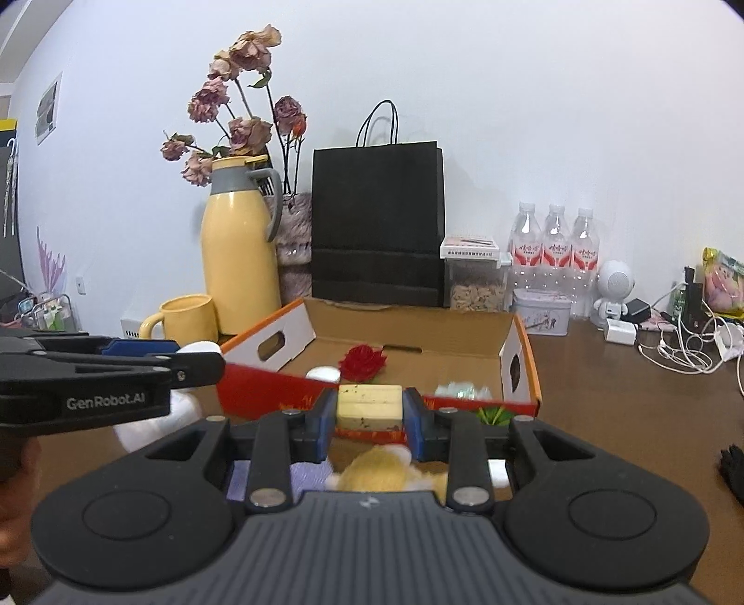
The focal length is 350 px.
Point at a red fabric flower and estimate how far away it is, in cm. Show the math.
Position in the image: (362, 361)
Endpoints: (338, 363), (385, 363)
Span in the image = 385 − 338 = 47 px
True span ≈ 6.0 cm
Depth = focal length × true span / span in the image = 350 × 6.0 / 47 = 44.7 cm
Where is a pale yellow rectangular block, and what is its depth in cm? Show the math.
Position in the image: (369, 405)
Endpoints: (369, 384), (369, 432)
Span in the image = 432 − 384 = 48 px
True span ≈ 1.8 cm
Depth = focal length × true span / span in the image = 350 × 1.8 / 48 = 13.1 cm
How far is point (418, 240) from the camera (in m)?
0.599
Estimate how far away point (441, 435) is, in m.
0.095
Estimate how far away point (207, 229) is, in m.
0.539
